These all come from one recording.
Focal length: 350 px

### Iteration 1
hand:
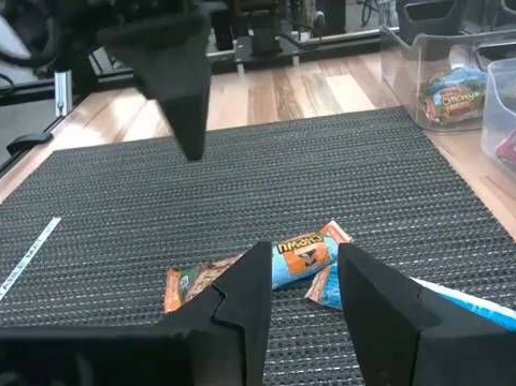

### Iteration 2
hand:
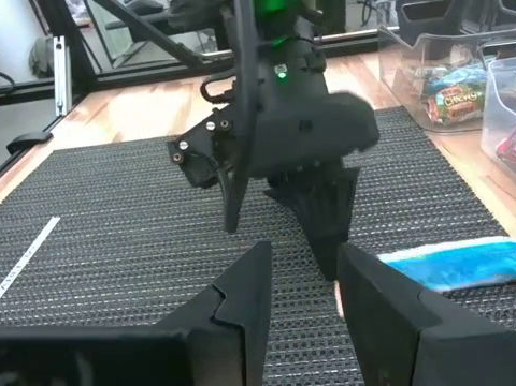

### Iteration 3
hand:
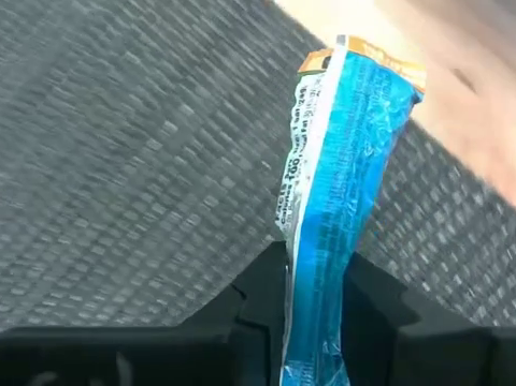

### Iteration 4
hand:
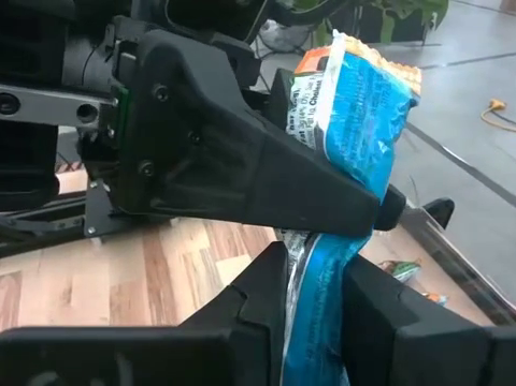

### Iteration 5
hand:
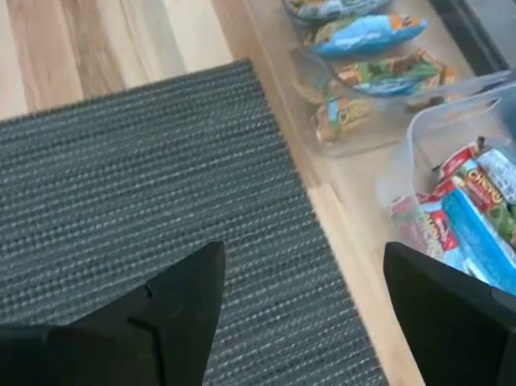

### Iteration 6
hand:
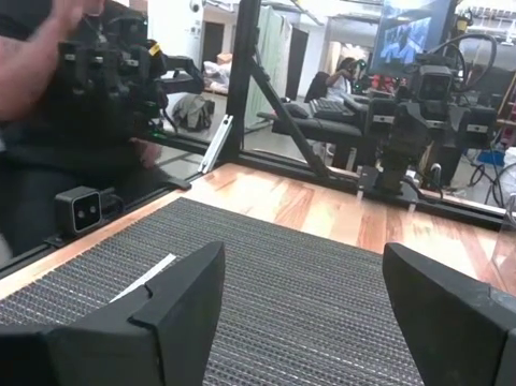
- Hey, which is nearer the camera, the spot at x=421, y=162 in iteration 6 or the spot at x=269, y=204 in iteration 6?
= spot at x=269, y=204 in iteration 6
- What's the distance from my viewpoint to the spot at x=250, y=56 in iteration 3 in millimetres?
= 153
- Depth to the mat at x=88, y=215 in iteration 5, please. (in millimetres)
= 267
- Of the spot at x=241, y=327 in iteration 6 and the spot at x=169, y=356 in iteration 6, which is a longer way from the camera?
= spot at x=241, y=327 in iteration 6
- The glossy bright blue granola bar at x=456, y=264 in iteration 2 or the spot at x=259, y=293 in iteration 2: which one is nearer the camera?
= spot at x=259, y=293 in iteration 2
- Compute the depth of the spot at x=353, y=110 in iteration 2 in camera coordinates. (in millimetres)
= 154
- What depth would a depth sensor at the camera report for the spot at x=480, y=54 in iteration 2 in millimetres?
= 333
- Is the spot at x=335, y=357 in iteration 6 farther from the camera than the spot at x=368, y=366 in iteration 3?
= Yes.
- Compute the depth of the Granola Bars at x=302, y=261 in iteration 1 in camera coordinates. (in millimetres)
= 242
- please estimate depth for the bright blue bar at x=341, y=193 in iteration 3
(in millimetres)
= 89
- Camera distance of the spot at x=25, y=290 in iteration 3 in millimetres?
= 159
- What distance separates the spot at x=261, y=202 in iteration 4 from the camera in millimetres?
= 102
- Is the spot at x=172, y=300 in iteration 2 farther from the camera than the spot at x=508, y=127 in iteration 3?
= Yes.
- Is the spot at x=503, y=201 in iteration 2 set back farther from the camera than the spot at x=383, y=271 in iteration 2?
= Yes.
